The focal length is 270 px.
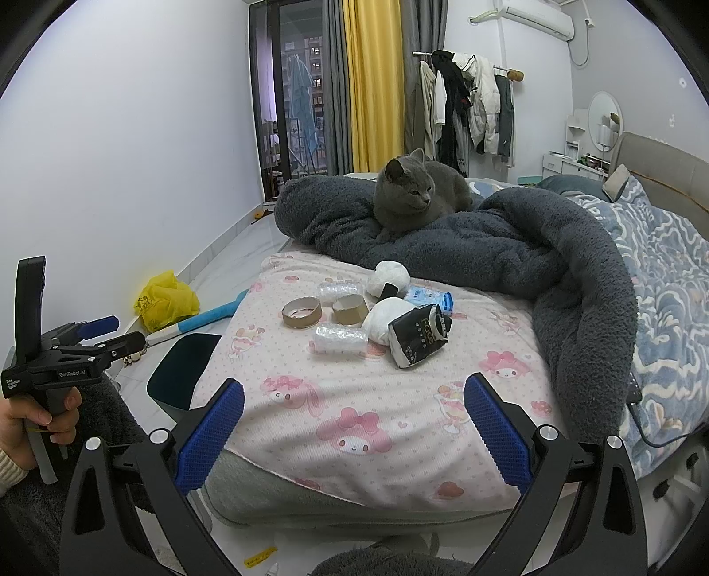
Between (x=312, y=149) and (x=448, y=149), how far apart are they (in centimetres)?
137.8

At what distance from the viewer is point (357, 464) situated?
0.751ft

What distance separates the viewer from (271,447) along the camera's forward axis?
0.796 feet

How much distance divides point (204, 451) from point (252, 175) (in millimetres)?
2541

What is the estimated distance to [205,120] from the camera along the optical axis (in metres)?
1.338

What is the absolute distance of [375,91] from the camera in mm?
1624

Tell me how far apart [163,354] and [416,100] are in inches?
83.45

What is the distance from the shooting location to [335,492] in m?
0.234

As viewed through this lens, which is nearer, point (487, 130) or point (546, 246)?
point (546, 246)

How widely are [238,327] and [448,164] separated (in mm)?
1972

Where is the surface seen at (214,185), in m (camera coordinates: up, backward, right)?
(0.790, -1.603, -0.971)

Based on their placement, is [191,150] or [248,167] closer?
[191,150]

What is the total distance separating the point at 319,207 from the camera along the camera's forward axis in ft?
1.663

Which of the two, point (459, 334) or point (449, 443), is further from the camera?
point (459, 334)

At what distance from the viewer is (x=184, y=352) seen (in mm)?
597

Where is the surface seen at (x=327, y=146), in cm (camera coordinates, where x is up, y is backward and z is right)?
(119.9, -190.3, -21.1)

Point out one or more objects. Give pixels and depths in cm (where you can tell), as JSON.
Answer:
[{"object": "grey blanket", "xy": [509, 248], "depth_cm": 40.1}, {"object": "bed", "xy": [399, 425], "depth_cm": 24.2}, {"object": "black pack", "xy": [419, 338], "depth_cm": 29.5}, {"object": "blue-and-white wrapper", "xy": [430, 298]}, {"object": "grey cat", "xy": [411, 197], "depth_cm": 44.8}]

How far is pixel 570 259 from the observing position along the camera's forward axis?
0.903ft
